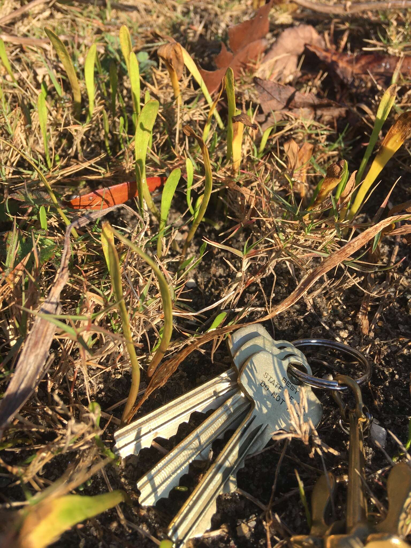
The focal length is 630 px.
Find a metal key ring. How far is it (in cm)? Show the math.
Pixel: (325, 381)
Edge pixels: (288, 366), (371, 367)
Span in pixels = √((371 - 288)² + (367 - 366)²) = 83 px
Real span ≈ 2.1 cm
Depth = focal length × real span / span in pixels = 630 × 2.1 / 83 = 15.9 cm
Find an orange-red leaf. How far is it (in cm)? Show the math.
Pixel: (111, 194)
Edge pixels: (67, 205), (165, 179)
Span in pixels = √((165 - 67)² + (205 - 179)²) = 101 px
Real span ≈ 2.9 cm
Depth = focal length × real span / span in pixels = 630 × 2.9 / 101 = 18.1 cm
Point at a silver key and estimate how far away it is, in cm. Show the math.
Pixel: (209, 427)
Edge pixels: (142, 504), (283, 341)
Span in pixels = √((283 - 142)² + (504 - 341)²) = 216 px
Real span ≈ 5.0 cm
Depth = focal length × real span / span in pixels = 630 × 5.0 / 216 = 14.6 cm
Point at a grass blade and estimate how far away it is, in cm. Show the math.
Pixel: (122, 315)
Edge pixels: (106, 221), (126, 420)
Span in pixels = √((126 - 106)² + (420 - 221)²) = 200 px
Real span ≈ 4.1 cm
Depth = focal length × real span / span in pixels = 630 × 4.1 / 200 = 12.9 cm
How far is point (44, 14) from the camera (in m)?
0.229
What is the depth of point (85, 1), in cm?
23.5
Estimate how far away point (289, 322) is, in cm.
17.5
